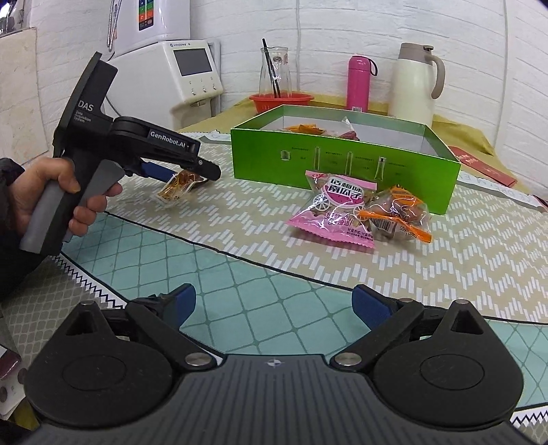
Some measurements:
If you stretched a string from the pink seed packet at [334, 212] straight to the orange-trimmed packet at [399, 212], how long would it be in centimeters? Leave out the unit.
5.9

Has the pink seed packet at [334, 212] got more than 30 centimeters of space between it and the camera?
No.

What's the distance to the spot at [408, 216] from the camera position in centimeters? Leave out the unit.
20.3

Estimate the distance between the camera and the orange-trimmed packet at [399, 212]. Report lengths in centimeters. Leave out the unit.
20.6

